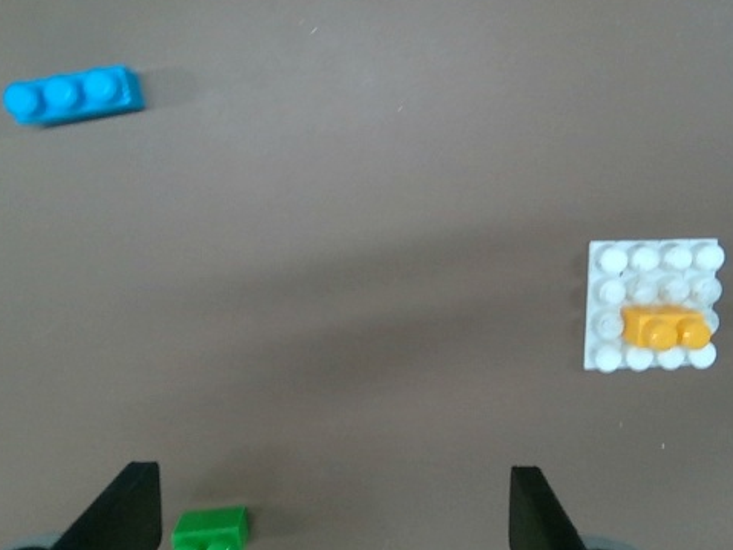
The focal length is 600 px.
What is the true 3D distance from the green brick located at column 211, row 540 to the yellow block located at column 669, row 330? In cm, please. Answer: Looks like 45.7 centimeters.
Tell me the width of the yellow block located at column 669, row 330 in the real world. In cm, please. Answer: About 4.2 centimeters, judging by the image.
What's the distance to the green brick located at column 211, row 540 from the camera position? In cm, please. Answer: That's 54.4 centimeters.
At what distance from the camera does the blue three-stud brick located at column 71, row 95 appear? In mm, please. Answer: Somewhere near 470 millimeters.
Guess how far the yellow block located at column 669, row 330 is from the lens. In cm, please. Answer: 52.5 centimeters or so.
